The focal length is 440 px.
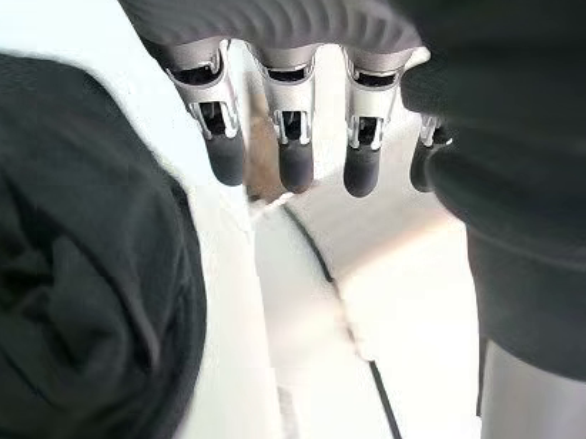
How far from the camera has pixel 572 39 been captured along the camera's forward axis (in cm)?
4.6

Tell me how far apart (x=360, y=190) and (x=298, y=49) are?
10.0 centimetres

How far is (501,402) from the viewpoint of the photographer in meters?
0.06

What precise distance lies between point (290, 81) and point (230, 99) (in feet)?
0.07

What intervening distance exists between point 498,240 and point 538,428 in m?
0.03

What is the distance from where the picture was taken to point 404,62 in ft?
0.38

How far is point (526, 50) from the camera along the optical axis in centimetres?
5.0

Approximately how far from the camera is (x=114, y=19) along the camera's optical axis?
29.18 inches

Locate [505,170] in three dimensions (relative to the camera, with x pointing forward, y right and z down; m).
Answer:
(0.056, 0.027, -0.006)

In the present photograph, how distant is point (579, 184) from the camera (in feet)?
0.16

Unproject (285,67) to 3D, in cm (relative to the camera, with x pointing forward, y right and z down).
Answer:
(12.6, -0.1, -4.0)

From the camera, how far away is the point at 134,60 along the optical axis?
28.24 inches

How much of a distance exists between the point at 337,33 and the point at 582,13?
0.150ft

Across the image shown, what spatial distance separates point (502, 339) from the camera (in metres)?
0.06

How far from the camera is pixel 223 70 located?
13.0 centimetres

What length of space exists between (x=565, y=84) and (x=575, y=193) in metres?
0.01

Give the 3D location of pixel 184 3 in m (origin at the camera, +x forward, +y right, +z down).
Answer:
(0.082, -0.018, -0.036)
